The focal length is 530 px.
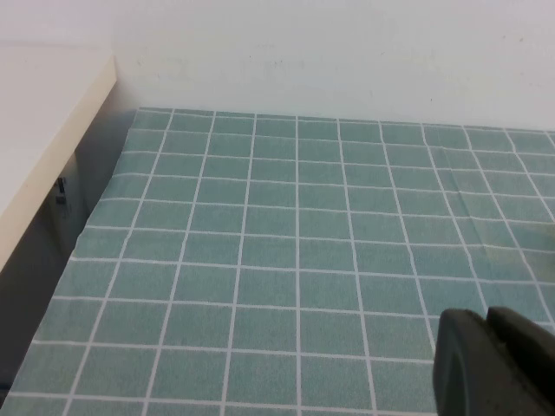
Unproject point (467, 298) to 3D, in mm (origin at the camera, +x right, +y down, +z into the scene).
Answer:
(145, 65, 407)

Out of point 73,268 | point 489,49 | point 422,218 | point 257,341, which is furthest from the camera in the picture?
point 489,49

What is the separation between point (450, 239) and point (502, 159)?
0.159 meters

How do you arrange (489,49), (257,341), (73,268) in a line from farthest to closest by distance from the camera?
1. (489,49)
2. (73,268)
3. (257,341)

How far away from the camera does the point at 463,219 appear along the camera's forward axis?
0.481 metres

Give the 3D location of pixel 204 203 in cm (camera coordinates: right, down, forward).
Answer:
(-6.8, -1.0, 48.0)

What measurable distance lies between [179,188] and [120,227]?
2.82 inches

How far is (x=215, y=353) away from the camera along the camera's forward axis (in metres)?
0.356

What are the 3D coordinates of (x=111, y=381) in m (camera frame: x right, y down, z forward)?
(-0.106, 0.106, 0.335)

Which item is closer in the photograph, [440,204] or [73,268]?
[73,268]

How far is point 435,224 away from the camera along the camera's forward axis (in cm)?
47.5

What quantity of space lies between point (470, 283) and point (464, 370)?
35.2cm

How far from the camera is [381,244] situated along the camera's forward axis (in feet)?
1.474

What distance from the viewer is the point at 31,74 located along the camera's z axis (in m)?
0.530

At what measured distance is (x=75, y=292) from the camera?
0.390m

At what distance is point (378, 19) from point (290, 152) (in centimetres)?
16.2

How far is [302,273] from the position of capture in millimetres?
418

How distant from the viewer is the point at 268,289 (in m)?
0.402

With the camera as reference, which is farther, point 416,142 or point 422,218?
point 416,142

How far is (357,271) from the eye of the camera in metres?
0.422

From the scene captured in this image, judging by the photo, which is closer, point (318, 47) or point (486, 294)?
point (486, 294)

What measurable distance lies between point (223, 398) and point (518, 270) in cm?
26.1

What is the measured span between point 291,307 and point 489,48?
366 mm
